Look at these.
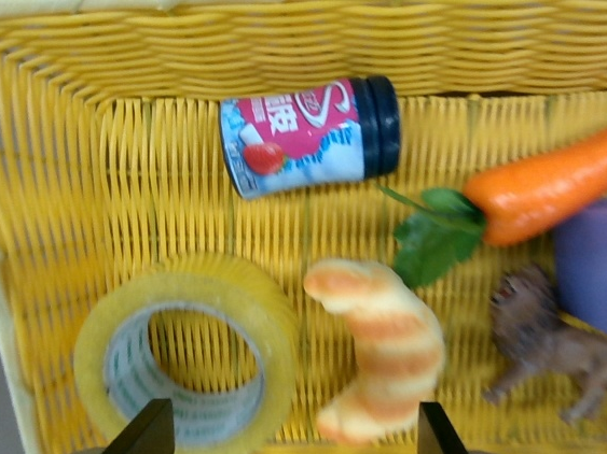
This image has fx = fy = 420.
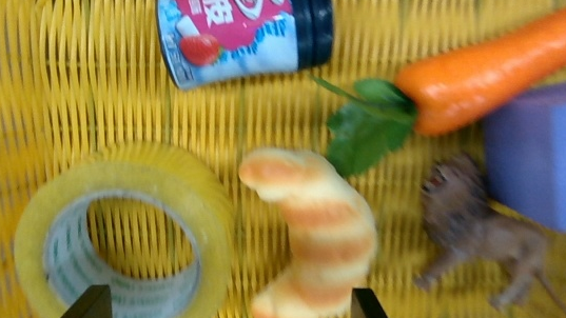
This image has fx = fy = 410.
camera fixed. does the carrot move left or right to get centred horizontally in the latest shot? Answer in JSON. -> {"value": "left"}
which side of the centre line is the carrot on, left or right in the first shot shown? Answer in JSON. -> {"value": "right"}
